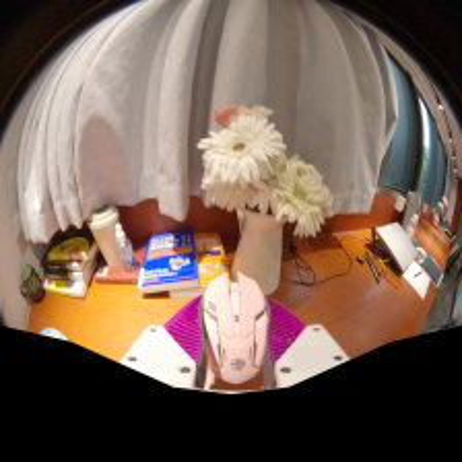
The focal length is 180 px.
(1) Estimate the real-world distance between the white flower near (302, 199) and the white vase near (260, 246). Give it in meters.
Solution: 0.136 m.
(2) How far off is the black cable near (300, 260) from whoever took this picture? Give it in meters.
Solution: 0.526 m.
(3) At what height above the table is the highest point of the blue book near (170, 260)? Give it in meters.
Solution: 0.061 m.
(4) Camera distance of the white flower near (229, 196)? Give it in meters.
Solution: 0.276 m.
